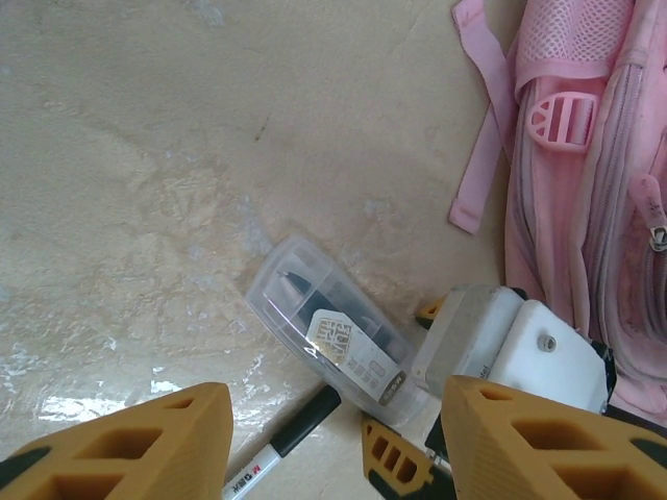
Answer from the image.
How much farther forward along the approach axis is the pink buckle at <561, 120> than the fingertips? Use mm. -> 175 mm
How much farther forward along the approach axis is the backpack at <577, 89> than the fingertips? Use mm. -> 184 mm
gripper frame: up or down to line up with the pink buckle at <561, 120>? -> up
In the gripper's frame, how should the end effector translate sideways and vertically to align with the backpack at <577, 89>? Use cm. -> right by 13.8 cm; up by 5.2 cm
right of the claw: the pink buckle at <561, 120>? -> yep
